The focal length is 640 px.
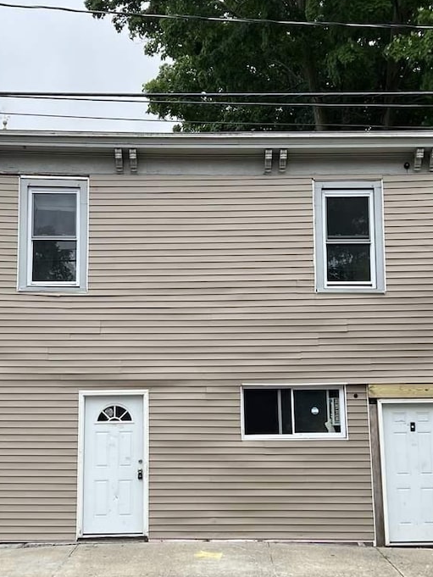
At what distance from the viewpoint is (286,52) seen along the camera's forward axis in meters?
16.1

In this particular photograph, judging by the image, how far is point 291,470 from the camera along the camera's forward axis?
9.69 metres

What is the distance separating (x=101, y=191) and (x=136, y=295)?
1766 millimetres

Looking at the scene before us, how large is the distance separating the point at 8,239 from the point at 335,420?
5.85m

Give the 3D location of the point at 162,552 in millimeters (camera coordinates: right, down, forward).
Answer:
(-756, 3686, 8790)

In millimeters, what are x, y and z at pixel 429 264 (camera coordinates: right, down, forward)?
(3369, -373, 10235)

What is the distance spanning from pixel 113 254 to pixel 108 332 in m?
1.25

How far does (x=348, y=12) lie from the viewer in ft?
44.4

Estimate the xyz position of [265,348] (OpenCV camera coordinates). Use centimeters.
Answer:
(76, 94, 996)

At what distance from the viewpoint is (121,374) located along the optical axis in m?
9.82

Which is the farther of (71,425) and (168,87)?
(168,87)

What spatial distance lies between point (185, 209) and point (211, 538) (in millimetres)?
5095

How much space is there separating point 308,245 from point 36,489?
5640 mm

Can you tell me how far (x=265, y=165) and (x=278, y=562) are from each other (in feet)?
19.4

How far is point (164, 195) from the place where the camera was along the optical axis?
33.9 feet

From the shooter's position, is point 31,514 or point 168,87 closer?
point 31,514

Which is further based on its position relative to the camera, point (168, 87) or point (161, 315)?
point (168, 87)

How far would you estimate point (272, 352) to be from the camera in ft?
32.7

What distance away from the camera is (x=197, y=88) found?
1789 centimetres

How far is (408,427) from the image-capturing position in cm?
987

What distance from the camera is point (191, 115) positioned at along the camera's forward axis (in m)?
18.6
